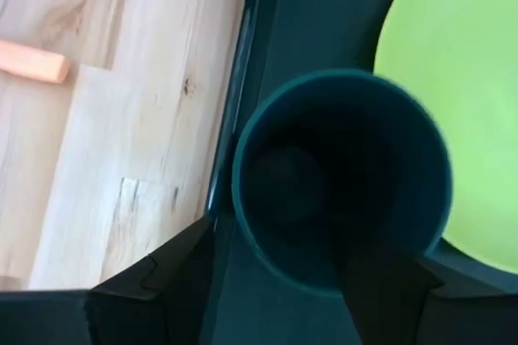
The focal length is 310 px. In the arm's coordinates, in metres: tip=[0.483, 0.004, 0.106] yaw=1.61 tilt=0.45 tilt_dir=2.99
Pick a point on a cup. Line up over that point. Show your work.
Cup: at (345, 172)
Going straight down, the gripper lands at: (244, 217)
Error right in the image ≈ 0.058 m
Error up in the image ≈ 0.028 m
Image right, in the arm's axes = (cos(yaw), sin(yaw)) = (cos(1.61), sin(1.61)) = (-0.039, 0.999)
Image up, in the arm's axes = (-sin(yaw), cos(yaw)) = (-0.999, -0.039)
Move = error right × image right + error up × image up = 0.058 × (-0.039, 0.999) + 0.028 × (-0.999, -0.039) = (-0.030, 0.057) m
Goal = tip + move = (0.483, 0.004) + (-0.030, 0.057) = (0.453, 0.061) m
Length of the move = √((-0.030)² + 0.057²) = 0.064 m
Lined up already (within 0.02 m)? 0.064 ≥ 0.02, so no
